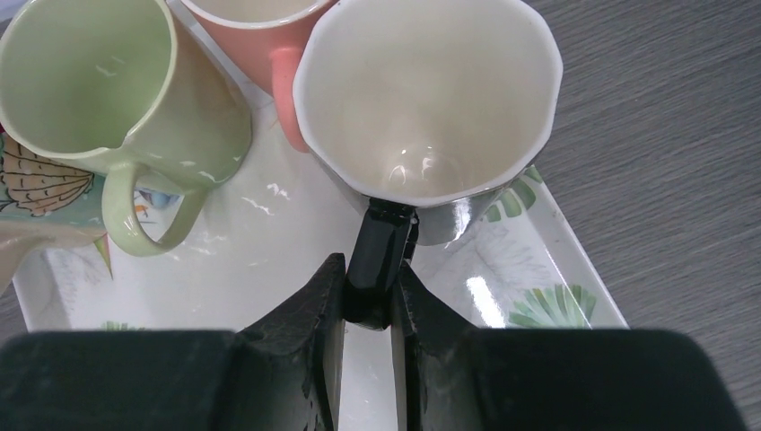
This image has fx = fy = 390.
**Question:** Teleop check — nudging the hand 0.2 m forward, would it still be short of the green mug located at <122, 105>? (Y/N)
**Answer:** N.

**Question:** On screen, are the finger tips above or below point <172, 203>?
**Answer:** Below.

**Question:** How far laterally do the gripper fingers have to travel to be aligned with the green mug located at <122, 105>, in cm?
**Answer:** Left by 14.6 cm.

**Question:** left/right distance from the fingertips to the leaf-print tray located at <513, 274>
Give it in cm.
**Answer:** Right by 8.2 cm.

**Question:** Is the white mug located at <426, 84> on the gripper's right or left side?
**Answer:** Right.

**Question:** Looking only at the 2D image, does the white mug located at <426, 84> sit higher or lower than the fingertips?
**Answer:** Higher.

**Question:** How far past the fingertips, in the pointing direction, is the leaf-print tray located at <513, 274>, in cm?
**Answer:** 3.6 cm.

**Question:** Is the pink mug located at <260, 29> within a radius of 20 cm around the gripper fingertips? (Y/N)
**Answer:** Y.

